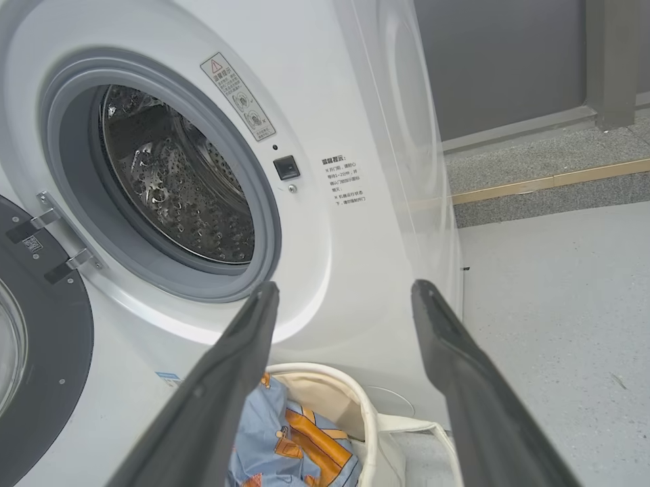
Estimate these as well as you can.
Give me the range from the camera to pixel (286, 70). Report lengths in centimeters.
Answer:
26.8
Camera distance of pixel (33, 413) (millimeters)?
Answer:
476
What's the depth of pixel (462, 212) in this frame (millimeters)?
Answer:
967
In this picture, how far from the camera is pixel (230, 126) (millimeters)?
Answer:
336
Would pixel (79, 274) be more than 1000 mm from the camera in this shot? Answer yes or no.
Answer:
no
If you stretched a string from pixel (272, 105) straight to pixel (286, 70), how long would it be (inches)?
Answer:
1.7
